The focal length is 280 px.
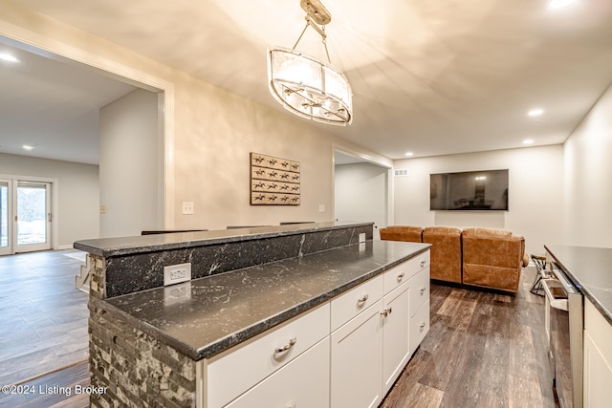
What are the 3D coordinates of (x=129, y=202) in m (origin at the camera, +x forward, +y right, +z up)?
(3.21, -2.02, 0.02)

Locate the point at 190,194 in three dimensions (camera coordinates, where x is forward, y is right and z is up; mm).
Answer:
(2793, -1148, 95)

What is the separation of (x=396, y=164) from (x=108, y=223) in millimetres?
6611

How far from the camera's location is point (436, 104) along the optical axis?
11.5 ft

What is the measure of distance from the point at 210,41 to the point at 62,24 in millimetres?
979

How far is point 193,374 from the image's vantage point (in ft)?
2.26

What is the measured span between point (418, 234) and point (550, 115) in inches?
94.1

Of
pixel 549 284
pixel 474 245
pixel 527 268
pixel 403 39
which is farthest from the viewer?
pixel 527 268

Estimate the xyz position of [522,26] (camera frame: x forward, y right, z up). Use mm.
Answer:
(1952, 1508, 1238)

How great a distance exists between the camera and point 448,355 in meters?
2.28

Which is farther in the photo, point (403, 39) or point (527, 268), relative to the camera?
point (527, 268)

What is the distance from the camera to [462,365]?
7.04ft

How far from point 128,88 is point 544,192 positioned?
751 centimetres

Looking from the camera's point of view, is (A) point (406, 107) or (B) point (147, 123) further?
(A) point (406, 107)

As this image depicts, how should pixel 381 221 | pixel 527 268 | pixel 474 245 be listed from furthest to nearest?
pixel 381 221, pixel 527 268, pixel 474 245

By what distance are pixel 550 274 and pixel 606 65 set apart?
206 cm

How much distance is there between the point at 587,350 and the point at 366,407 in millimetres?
1005

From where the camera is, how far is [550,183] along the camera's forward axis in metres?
5.76

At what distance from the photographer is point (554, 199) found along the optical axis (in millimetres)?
5730

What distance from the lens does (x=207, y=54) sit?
239cm

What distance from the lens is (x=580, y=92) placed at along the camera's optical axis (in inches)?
119

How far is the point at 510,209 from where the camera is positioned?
241 inches

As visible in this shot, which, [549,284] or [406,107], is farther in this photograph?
[406,107]
